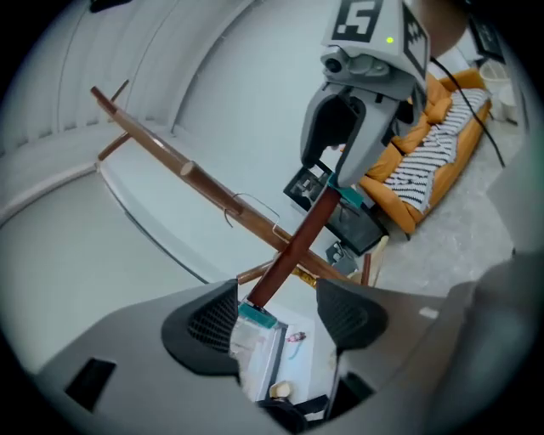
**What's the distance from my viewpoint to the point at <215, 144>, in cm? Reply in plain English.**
Relative to the camera, the point at <215, 144> sits at a depth of 131.1 centimeters.

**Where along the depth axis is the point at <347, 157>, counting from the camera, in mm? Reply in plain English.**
The z-distance from the camera to the point at <347, 157> is 106 millimeters.

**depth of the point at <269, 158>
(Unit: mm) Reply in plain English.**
Relative to the camera, the point at <269, 158> sits at a depth of 1300 millimeters.

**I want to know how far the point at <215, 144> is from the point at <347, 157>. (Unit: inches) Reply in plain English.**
In the real scene, the point at <215, 144> and the point at <347, 157> are separated by 64.3 inches, point to point.

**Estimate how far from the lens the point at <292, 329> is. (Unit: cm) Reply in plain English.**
In this image, the depth of the point at <292, 329> is roughly 78.5 centimeters.

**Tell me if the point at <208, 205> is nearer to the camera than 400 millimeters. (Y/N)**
N.

